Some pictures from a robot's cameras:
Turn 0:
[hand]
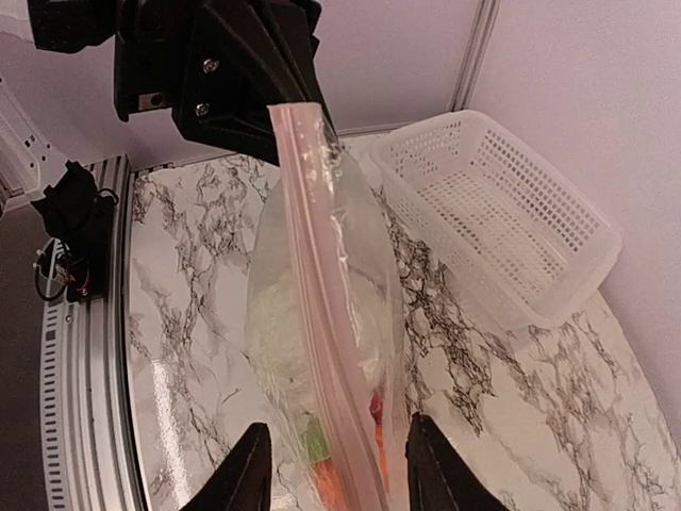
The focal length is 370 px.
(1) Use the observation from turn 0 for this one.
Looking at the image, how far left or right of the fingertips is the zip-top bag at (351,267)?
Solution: right: 0.5 cm
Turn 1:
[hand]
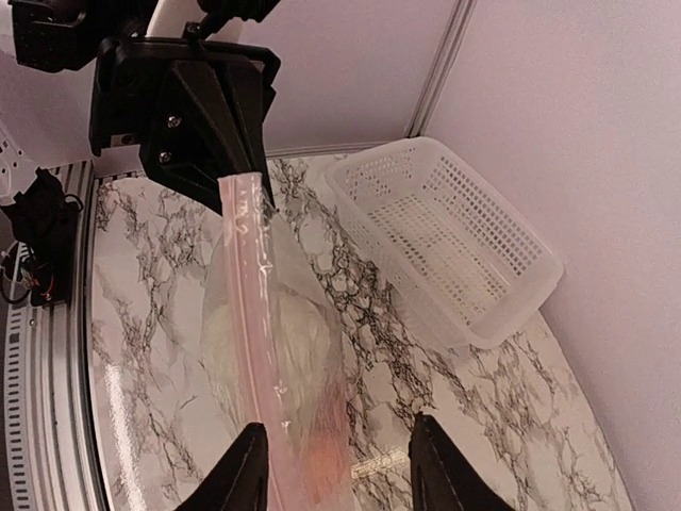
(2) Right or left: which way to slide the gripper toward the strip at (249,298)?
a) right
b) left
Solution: b)
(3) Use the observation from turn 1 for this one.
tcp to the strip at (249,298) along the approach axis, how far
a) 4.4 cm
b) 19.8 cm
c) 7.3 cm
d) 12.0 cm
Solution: a)
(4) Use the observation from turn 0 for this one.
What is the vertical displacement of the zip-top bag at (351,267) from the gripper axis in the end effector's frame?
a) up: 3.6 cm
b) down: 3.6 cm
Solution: a)
